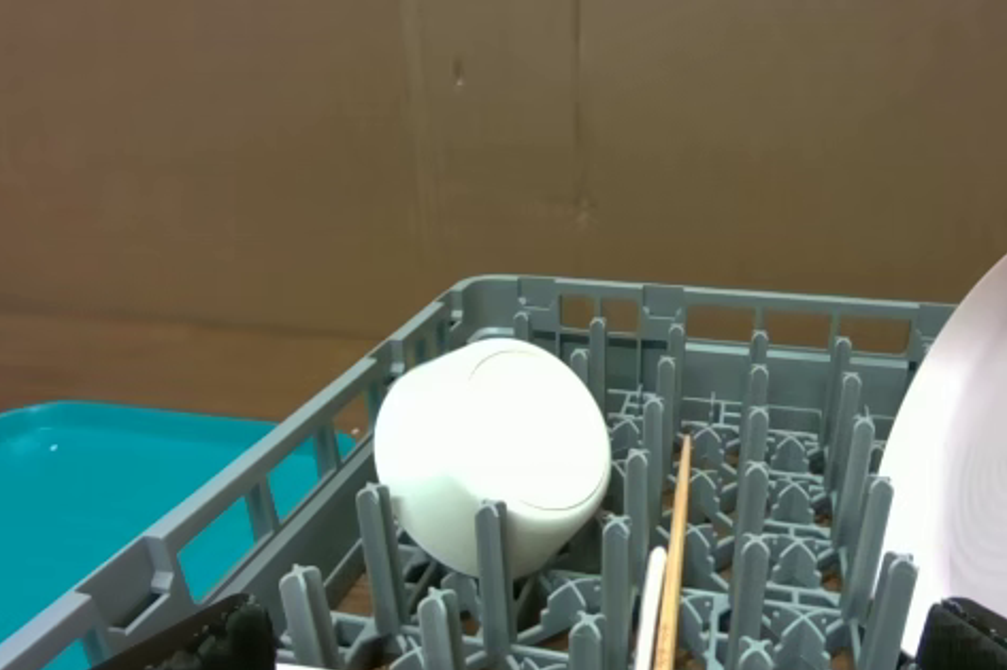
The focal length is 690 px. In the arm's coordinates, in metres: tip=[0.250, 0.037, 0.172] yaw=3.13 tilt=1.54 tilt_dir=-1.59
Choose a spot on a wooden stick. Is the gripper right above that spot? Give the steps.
Wooden stick: pixel (667, 641)
Spot straight below the gripper: below the image
Offset right in the image: about 0.028 m
Offset up in the image: about 0.135 m
Image right, in the arm's axes = (cos(yaw), sin(yaw)) = (cos(3.13), sin(3.13)) = (-1.000, 0.012)
Image up, in the arm's axes = (-sin(yaw), cos(yaw)) = (-0.012, -1.000)
Move = offset right * image right + offset up * image up = 0.028 * (-1.000, 0.012) + 0.135 * (-0.012, -1.000) = (-0.030, -0.135) m
Goal = tip + move = (0.250, 0.037) + (-0.030, -0.135) = (0.220, -0.098) m
Distance to move = sqrt((-0.030)^2 + (-0.135)^2) = 0.138 m
Lined up (within 0.02 m)? 0.138 >= 0.02, so no
